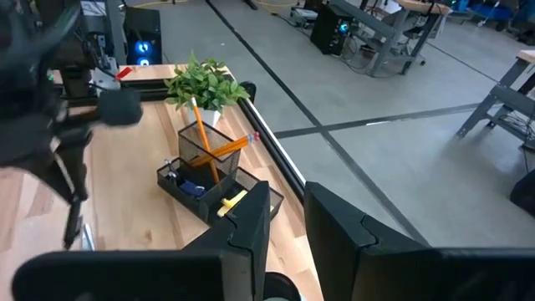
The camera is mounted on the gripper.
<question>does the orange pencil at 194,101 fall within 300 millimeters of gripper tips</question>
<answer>No</answer>
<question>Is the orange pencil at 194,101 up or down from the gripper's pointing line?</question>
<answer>Down</answer>
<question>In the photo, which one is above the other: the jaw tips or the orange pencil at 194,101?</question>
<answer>The orange pencil at 194,101</answer>
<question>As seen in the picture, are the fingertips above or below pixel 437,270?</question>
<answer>Above</answer>
